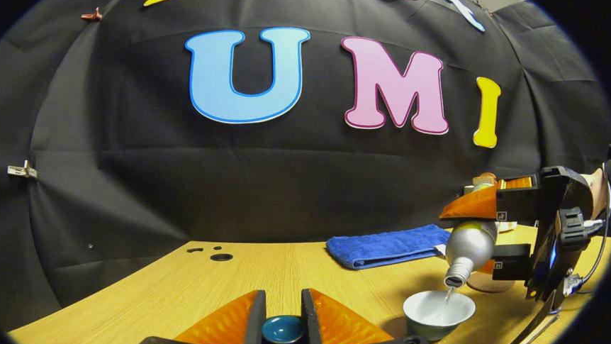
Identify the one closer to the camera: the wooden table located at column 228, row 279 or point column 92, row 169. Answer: the wooden table located at column 228, row 279
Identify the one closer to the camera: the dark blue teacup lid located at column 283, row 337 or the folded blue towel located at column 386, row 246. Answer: the dark blue teacup lid
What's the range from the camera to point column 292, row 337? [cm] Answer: 8.4cm
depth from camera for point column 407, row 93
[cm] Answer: 58.2cm
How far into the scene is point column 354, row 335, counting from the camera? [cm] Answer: 7.4cm
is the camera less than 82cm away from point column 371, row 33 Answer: yes
